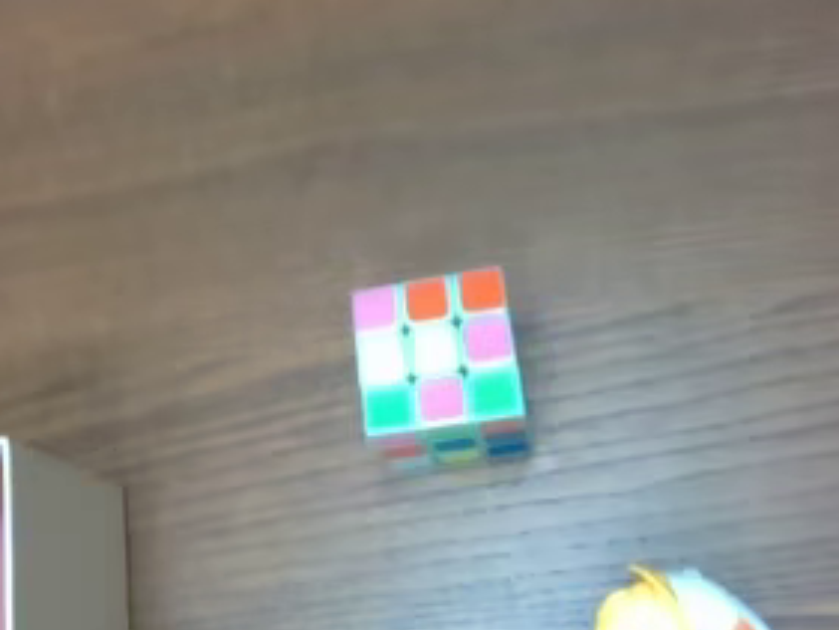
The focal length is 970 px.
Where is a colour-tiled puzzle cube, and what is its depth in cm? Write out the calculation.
Pixel: (443, 389)
Endpoints: (359, 381), (519, 361)
Size in the image = √((519 - 359)² + (381 - 361)²) = 161 px
Actual size ≈ 5.6 cm
Depth = focal length · actual size / size in the image = 970 · 5.6 / 161 = 33.7 cm
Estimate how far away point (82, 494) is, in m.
0.37
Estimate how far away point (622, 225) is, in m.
0.40
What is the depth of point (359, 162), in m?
0.44
